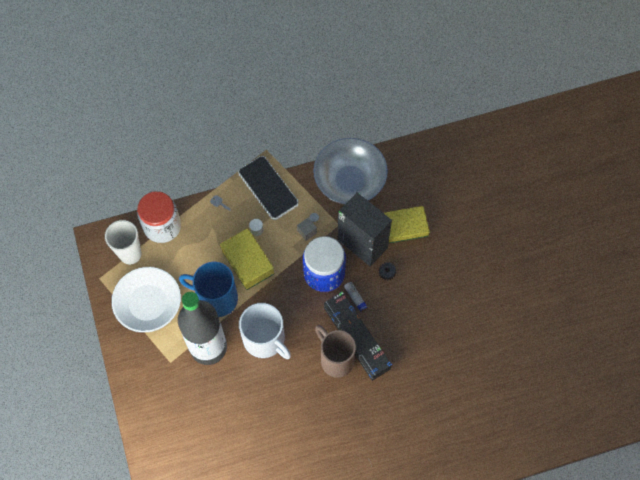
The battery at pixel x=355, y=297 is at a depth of 2.09 m.
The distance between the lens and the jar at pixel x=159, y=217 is 2.07 m.
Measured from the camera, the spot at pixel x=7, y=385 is 2.90 m away.
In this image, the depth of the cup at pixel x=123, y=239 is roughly 2.13 m.
